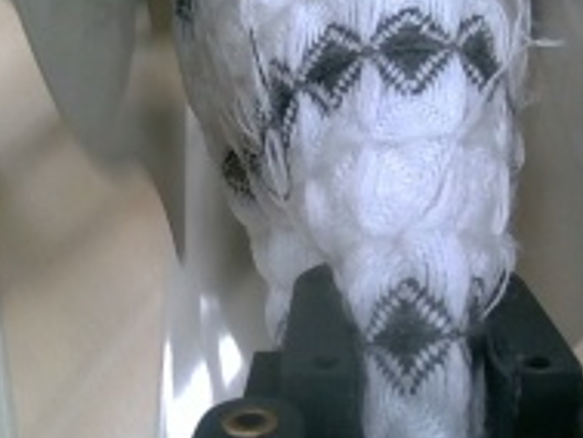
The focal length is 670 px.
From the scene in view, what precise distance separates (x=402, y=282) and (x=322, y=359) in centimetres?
1.5

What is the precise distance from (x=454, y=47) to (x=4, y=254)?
0.150 metres

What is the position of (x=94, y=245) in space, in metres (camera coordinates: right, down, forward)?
(-0.056, 0.008, 0.196)

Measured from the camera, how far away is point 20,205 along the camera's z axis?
7.99 inches

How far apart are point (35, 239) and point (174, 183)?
4.3cm

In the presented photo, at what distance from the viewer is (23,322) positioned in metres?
0.183

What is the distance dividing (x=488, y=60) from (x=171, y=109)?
149mm

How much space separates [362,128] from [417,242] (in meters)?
0.016

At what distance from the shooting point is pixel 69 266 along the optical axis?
192 mm

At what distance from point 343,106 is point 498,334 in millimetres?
35

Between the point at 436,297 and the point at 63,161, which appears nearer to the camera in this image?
the point at 436,297

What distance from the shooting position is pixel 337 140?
0.289 feet

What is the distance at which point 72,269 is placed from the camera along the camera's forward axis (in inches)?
7.56

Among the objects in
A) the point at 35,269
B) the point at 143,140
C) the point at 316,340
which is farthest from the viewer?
the point at 143,140

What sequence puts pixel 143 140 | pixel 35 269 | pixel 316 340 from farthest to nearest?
pixel 143 140, pixel 35 269, pixel 316 340

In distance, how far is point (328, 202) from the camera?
8.7 centimetres

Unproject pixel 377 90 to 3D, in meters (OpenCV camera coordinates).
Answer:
(0.011, -0.016, 0.088)

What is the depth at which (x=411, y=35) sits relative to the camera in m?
0.088

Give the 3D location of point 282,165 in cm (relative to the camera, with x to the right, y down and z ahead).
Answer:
(-0.1, -0.7, 9.2)

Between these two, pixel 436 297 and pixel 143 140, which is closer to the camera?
pixel 436 297

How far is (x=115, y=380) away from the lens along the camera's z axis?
6.89 inches

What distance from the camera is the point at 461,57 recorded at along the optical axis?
0.088 m

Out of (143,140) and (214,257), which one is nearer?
(214,257)
